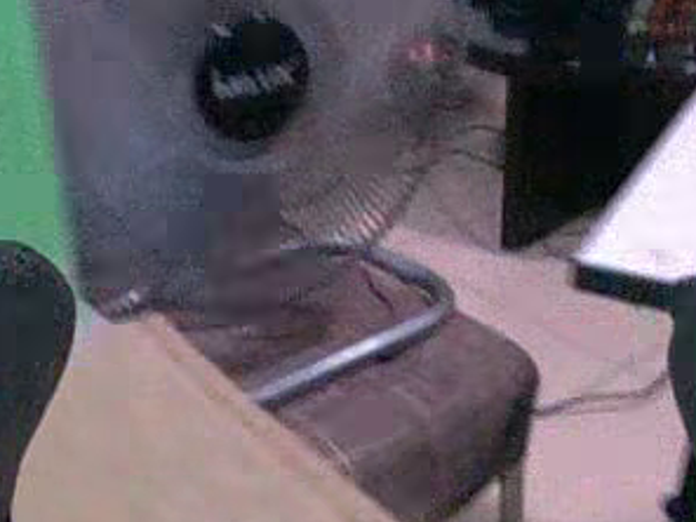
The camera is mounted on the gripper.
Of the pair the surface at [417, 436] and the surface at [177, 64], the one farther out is the surface at [417, 436].
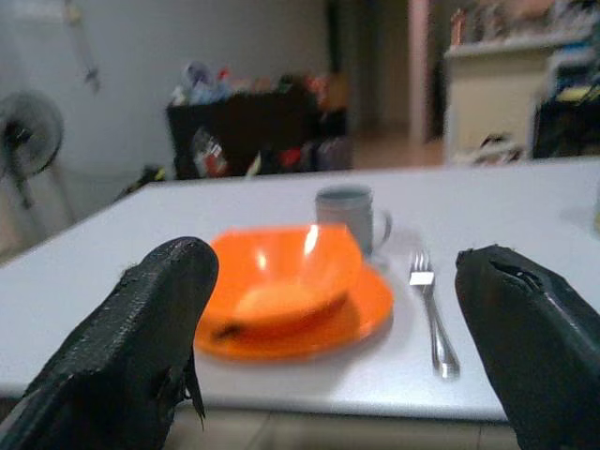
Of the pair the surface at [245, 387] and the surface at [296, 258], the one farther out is the surface at [296, 258].
